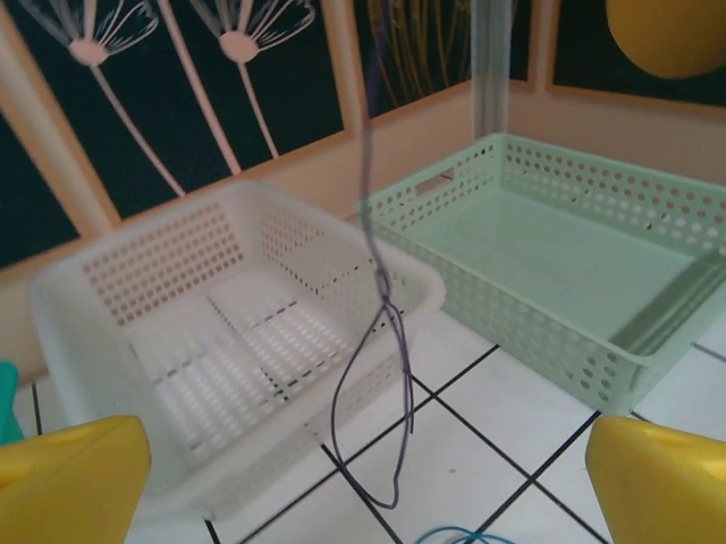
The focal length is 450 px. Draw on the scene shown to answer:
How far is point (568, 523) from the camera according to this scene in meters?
0.29

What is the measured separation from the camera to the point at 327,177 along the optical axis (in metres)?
0.63

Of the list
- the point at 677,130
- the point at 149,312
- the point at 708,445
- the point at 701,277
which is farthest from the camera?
the point at 677,130

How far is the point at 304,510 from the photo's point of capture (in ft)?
1.06

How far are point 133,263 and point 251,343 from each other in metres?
0.16

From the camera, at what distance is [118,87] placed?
1.455 ft

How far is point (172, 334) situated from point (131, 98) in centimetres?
25.1

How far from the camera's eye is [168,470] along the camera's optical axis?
34.1cm

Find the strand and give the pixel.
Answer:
(366, 159)

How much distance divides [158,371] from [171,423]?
7.4cm

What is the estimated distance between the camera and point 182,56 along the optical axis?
464mm

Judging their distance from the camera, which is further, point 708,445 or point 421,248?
point 421,248

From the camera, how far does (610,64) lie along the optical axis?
57.7 centimetres

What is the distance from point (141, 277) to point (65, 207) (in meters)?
0.10

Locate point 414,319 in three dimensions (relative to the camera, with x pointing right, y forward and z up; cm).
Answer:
(3.8, 31.4, -3.1)

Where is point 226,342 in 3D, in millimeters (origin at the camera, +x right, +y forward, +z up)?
(-141, 471, -72)

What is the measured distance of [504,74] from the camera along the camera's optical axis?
2.302ft

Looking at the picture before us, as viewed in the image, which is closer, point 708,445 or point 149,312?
point 708,445
